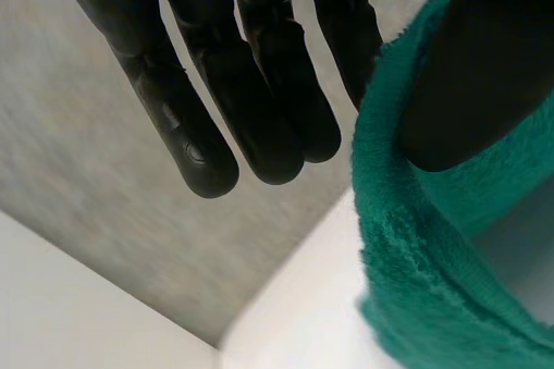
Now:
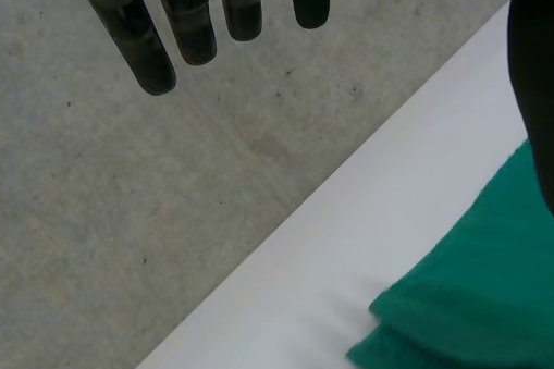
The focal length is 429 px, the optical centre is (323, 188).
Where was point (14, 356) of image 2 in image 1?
[224, 231]
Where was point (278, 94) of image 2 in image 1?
out of view
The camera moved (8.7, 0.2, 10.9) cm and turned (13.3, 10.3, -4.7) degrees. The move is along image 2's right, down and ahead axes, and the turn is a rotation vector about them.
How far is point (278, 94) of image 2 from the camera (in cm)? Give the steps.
Match in image 1: out of view, so can't triangulate
Depth ≈ 66.8 cm
